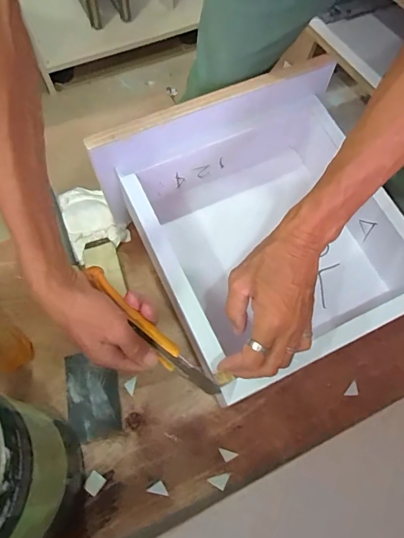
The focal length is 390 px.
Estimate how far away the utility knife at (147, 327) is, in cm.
40.9
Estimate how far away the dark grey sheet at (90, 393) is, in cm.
51.3
